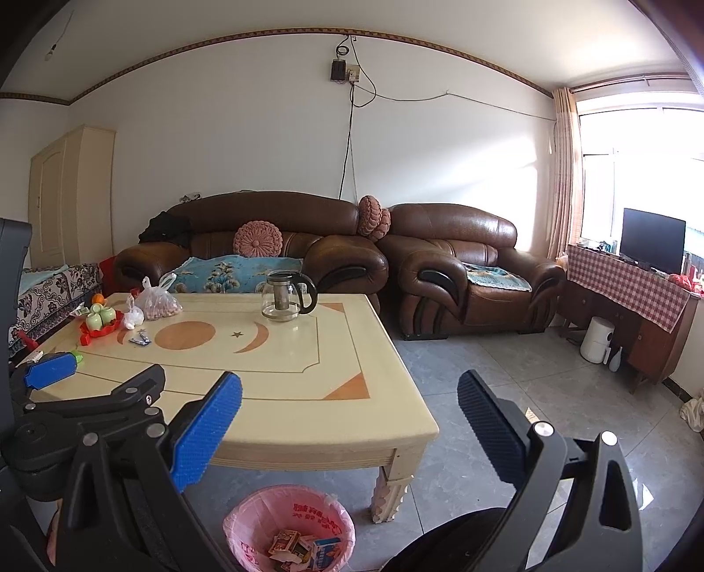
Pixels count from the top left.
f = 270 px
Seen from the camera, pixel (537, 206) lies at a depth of 243 centimeters.
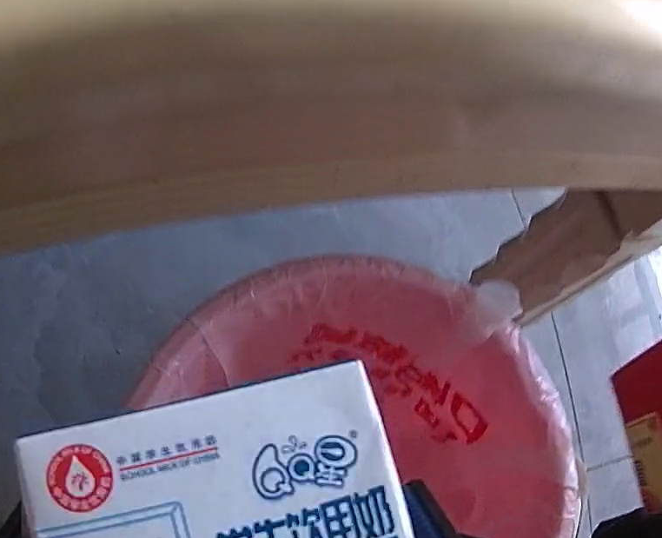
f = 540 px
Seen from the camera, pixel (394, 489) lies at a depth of 9 centimeters.
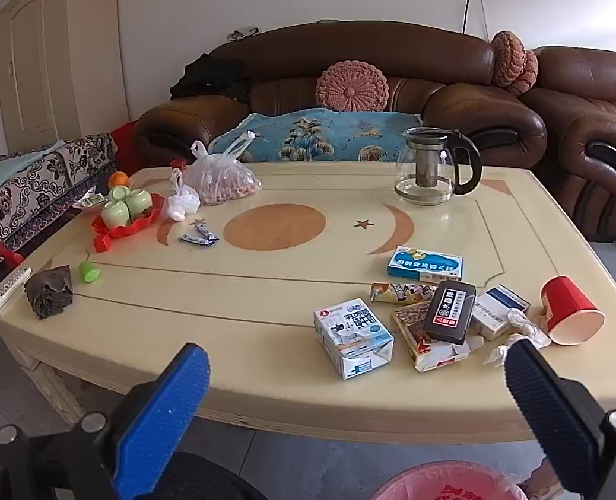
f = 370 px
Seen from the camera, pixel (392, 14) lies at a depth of 179 centimeters.
